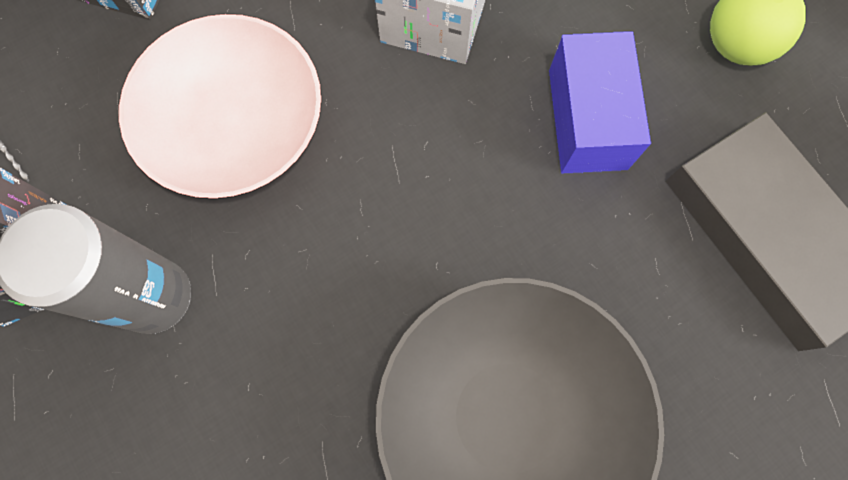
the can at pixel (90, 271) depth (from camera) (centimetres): 30.9
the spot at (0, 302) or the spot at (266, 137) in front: spot at (0, 302)
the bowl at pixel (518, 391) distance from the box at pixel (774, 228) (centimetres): 20.4
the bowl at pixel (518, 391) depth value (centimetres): 41.8
